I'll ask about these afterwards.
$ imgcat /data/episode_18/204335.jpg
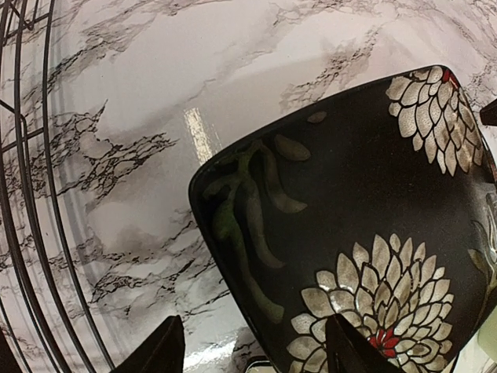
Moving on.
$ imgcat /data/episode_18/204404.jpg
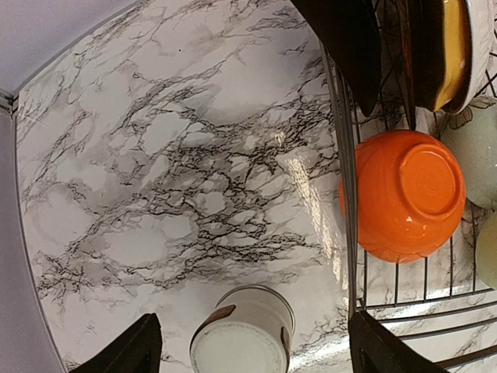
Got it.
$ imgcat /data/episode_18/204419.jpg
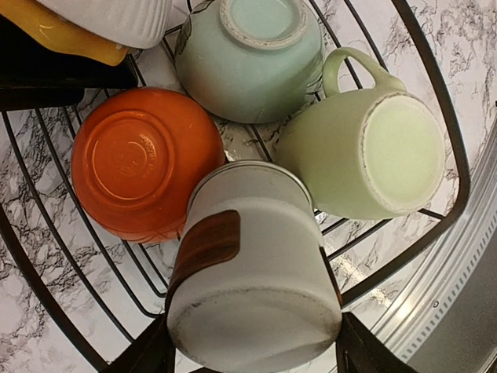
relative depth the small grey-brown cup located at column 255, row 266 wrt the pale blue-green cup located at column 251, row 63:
-2.6 inches
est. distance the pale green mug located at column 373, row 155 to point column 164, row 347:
4.4 inches
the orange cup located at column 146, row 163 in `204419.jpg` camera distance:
5.4 inches
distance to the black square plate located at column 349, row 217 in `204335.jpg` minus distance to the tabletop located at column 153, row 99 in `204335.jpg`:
-1.4 inches
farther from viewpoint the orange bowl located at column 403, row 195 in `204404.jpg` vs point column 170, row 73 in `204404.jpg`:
point column 170, row 73 in `204404.jpg`
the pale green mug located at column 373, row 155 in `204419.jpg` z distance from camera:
4.1 inches
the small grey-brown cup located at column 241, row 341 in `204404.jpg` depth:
5.8 inches
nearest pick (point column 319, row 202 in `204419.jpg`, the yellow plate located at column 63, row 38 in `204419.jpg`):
the yellow plate located at column 63, row 38 in `204419.jpg`
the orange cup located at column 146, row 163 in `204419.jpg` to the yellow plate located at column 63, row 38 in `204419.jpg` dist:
3.1 inches
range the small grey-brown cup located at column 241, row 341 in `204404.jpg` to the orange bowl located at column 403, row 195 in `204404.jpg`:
5.6 inches
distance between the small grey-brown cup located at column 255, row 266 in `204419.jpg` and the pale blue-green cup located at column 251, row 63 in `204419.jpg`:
4.6 inches
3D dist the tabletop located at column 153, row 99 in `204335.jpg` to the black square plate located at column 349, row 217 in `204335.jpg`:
5.4 inches
